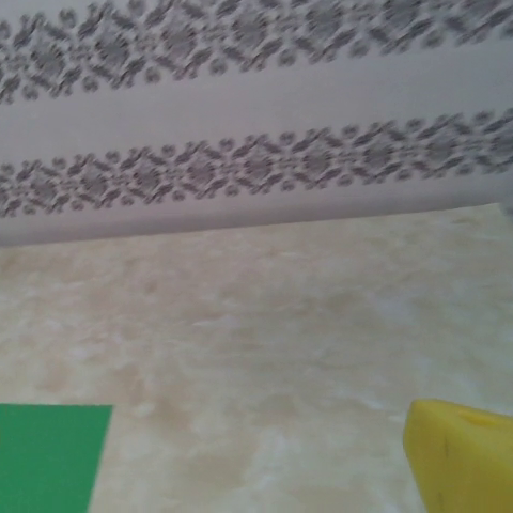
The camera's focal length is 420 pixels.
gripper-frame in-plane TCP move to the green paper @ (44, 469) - 11.3 cm left / 20.0 cm down
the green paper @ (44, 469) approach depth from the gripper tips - 14.1 cm
